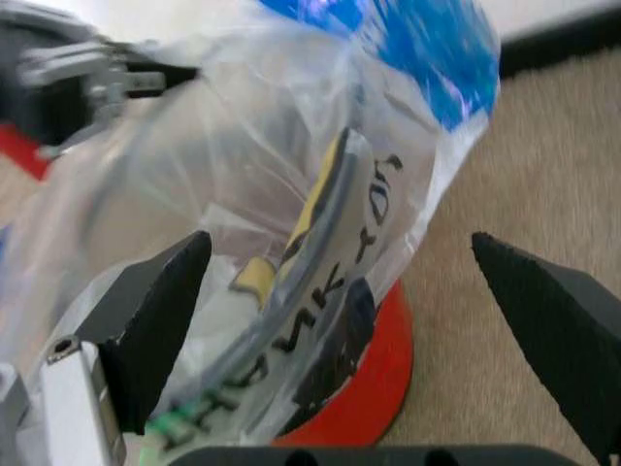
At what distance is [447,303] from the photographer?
35.7 centimetres

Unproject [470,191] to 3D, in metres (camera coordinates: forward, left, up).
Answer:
(0.399, -0.206, 0.042)

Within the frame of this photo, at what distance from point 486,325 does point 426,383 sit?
0.08m

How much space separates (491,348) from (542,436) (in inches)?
2.67

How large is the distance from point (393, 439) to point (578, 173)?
0.30m

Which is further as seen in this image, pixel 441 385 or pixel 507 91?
pixel 507 91

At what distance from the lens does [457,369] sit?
0.33m

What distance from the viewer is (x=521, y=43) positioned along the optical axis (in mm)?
404

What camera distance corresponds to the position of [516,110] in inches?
16.26

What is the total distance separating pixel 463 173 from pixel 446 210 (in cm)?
4.7

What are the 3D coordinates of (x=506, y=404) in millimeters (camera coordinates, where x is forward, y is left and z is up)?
(297, -190, -120)

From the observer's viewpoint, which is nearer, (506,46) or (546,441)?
(546,441)

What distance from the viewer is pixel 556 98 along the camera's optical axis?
0.40 meters

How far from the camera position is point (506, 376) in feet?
1.00

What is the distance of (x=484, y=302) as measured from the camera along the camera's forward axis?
0.34 meters

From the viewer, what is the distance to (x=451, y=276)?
1.206ft

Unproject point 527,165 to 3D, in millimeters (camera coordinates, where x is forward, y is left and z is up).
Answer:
(378, -266, 64)

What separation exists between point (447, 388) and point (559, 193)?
20.9 centimetres

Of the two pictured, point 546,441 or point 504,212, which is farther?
point 504,212

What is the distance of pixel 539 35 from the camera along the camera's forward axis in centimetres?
39.4

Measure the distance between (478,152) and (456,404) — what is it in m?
0.24
